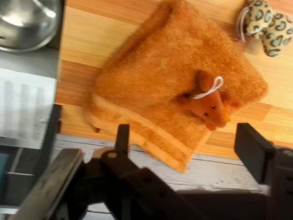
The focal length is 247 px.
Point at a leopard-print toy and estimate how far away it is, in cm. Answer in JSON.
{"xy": [278, 30], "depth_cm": 28.0}
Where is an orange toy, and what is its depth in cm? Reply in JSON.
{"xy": [211, 105], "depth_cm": 31.7}
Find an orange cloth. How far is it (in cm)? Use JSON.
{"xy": [165, 61], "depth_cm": 29.4}
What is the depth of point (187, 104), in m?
0.328
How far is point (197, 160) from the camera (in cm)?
39.3
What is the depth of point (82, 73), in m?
0.308
